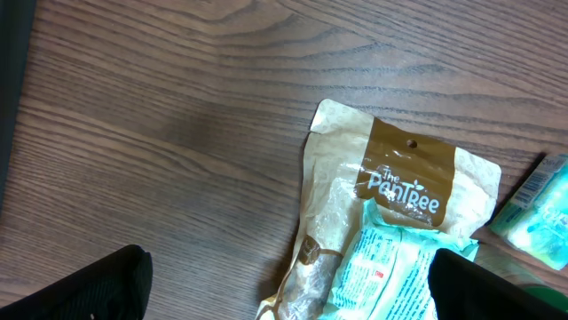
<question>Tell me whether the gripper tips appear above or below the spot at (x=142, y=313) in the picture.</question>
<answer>above</answer>
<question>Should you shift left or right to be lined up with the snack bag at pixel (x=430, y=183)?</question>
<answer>right</answer>
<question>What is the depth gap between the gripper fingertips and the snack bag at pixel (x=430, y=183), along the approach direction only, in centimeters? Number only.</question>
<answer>11.0</answer>
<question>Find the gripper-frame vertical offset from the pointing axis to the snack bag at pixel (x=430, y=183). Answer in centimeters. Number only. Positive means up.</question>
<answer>-3.5</answer>
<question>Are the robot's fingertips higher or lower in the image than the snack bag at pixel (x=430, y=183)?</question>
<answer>lower</answer>
